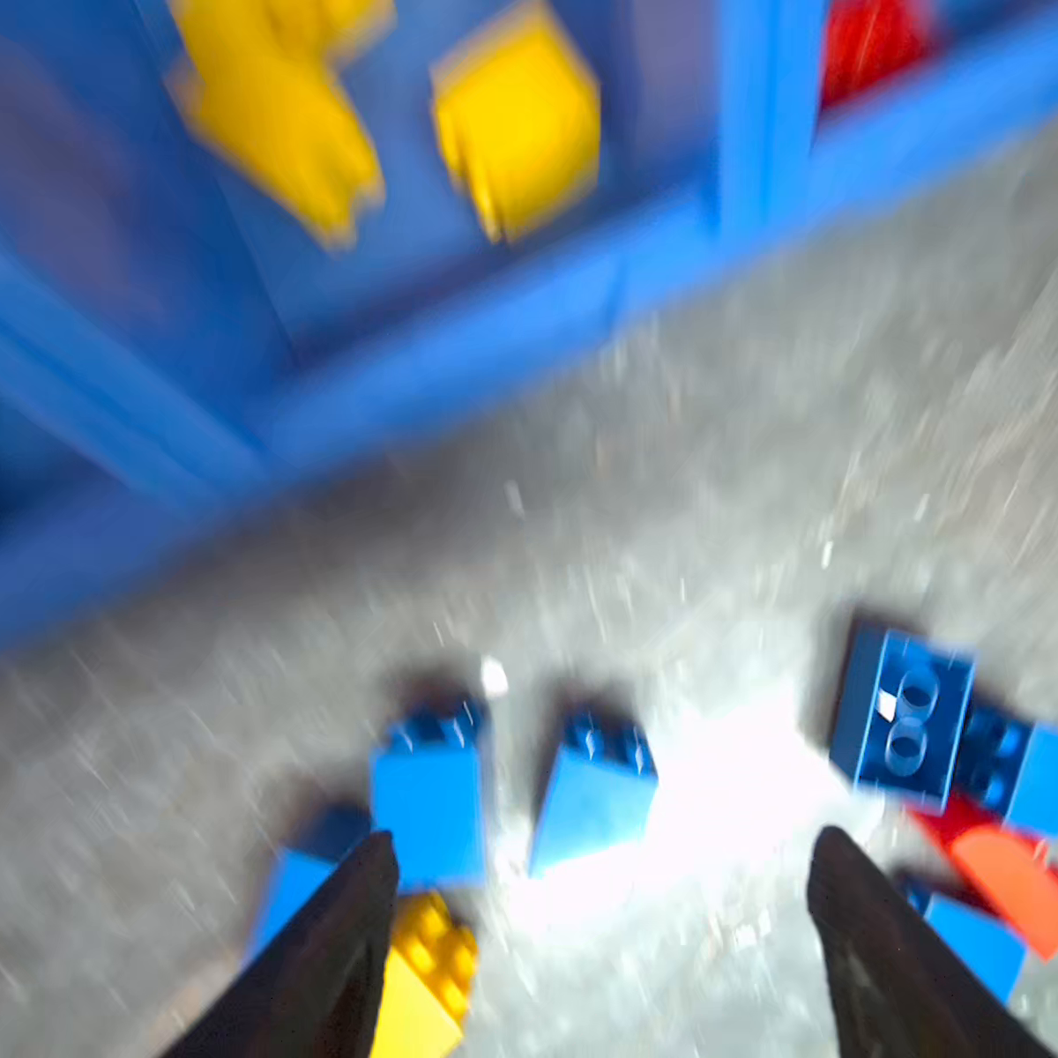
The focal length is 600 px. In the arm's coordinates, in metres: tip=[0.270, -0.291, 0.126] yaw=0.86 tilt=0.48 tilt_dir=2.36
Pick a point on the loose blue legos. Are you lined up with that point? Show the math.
Loose blue legos: at (592, 787)
Going straight down, the gripper lands at: (585, 682)
Offset right in the image: about 0.002 m
Offset up in the image: about -0.024 m
Image right, in the arm's axes = (cos(yaw), sin(yaw)) = (cos(0.86), sin(0.86)) = (0.652, 0.758)
Image up, in the arm's axes = (-sin(yaw), cos(yaw)) = (-0.758, 0.652)
Move = offset right * image right + offset up * image up = 0.002 * (0.652, 0.758) + (-0.024) * (-0.758, 0.652) = (0.019, -0.014) m
New position = tip + move = (0.270, -0.291) + (0.019, -0.014) = (0.289, -0.305) m
Distance to move = sqrt(0.019^2 + (-0.014)^2) = 0.024 m
Lined up (within 0.02 m)? 0.024 >= 0.02, so no
